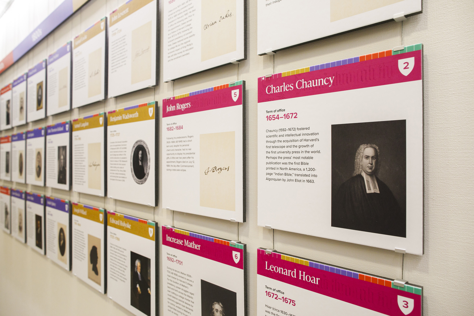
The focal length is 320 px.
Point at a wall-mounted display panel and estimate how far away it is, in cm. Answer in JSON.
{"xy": [345, 150], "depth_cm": 49.1}
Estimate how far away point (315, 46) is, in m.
0.552
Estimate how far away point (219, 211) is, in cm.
66.5
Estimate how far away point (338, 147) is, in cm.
49.8
